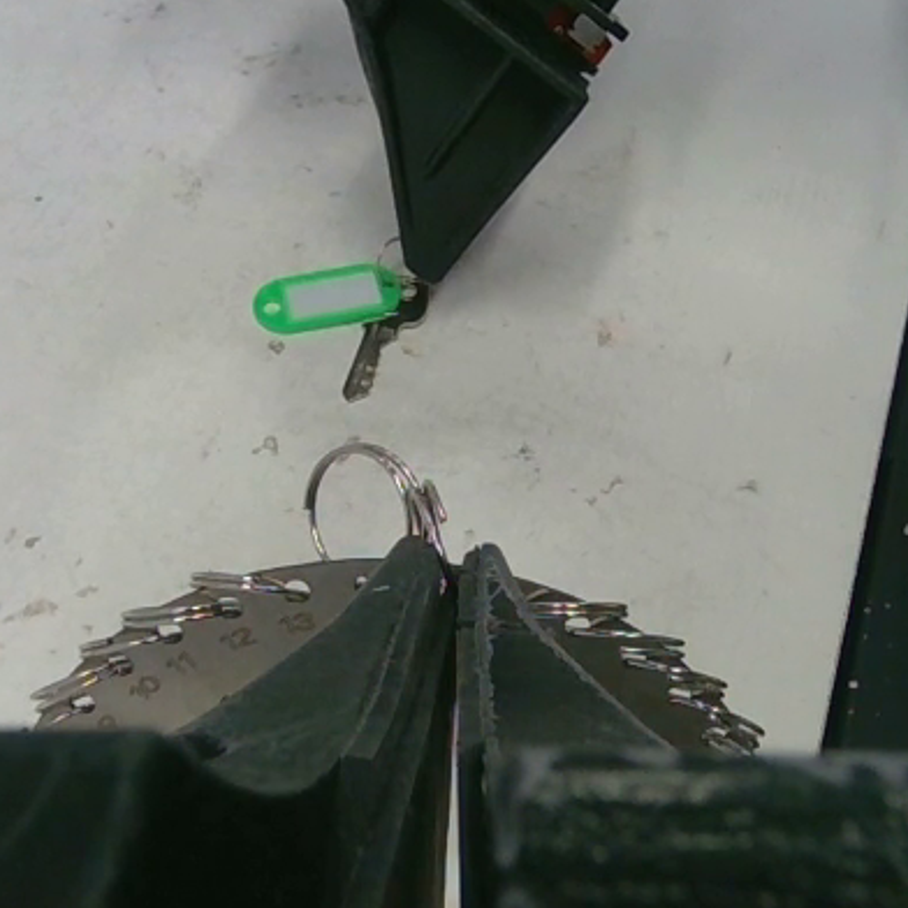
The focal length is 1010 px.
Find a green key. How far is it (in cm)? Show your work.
Position in the image: (346, 295)
Endpoints: (255, 310), (401, 287)
Span in the image = √((401 - 255)² + (310 - 287)²) = 148 px
Physical span ≈ 4.9 cm
Depth = focal length · physical span / span in the image = 1010 · 4.9 / 148 = 33.4 cm
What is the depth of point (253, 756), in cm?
7.1
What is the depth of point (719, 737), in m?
0.165
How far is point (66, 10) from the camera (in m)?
0.398
